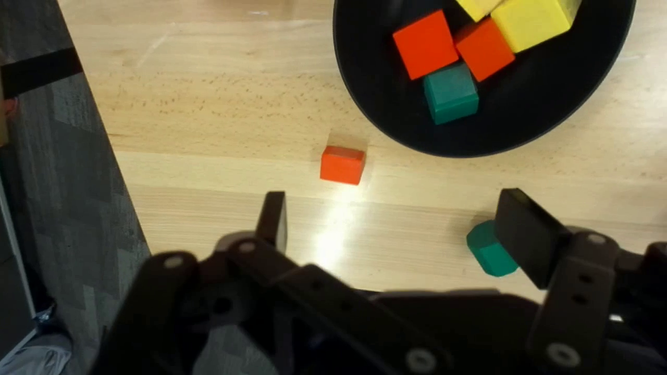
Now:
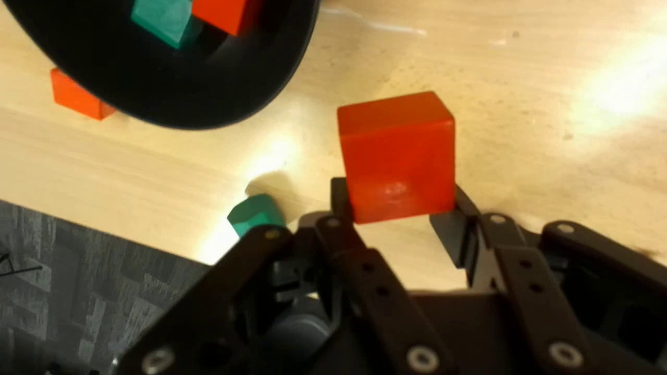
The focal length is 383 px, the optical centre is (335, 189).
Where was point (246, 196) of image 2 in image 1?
[473, 225]
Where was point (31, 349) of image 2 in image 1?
out of view
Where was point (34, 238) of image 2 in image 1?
hidden
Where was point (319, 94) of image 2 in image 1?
hidden
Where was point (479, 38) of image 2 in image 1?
out of view
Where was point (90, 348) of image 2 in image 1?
out of view
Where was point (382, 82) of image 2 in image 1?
[608, 102]
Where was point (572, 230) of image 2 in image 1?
on the gripper
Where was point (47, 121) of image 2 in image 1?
[294, 197]
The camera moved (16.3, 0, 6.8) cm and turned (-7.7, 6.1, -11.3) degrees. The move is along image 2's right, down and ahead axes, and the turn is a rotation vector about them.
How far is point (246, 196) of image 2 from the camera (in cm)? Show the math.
Match in image 1: (473, 225)
Lens distortion: small
With the camera's turn undone = (473, 225) rotated by (7.7, -6.1, 11.3) degrees = (424, 195)
Shift in x = 424 − 246 = 178 px
Pixels from centre = 424 − 335 = 89 px
Depth = (focal length × move right − pixels from centre × move ahead) ÷ shift = (383 × 16.3 − 89 × 6.8) ÷ 178 = (6242.9 − 605.2) ÷ 178 = 5637.7 ÷ 178 = 31.7 cm
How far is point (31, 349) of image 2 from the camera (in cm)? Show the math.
Match in image 1: out of view, so can't triangulate
Depth by eye ≈ 278.9 cm
